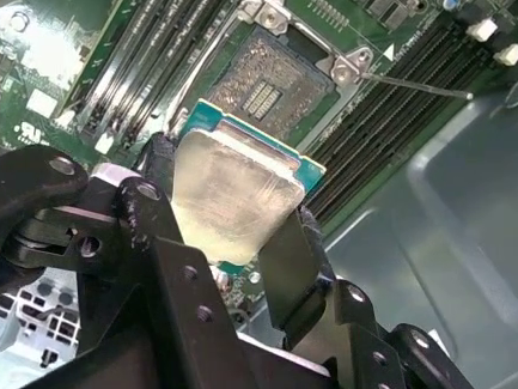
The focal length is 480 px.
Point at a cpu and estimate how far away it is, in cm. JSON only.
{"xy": [233, 196], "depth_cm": 14.7}
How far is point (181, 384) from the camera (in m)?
0.066
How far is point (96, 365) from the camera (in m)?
0.068
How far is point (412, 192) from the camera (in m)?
0.257
